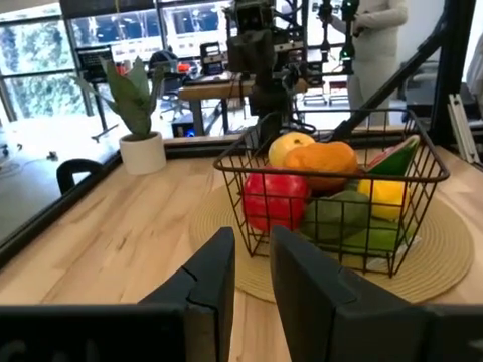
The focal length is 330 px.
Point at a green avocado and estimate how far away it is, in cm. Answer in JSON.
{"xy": [325, 226], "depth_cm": 34.9}
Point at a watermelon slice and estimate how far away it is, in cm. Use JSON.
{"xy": [390, 164], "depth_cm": 40.4}
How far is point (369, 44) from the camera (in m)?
1.999
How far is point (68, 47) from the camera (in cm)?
445.9
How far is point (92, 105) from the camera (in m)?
4.770
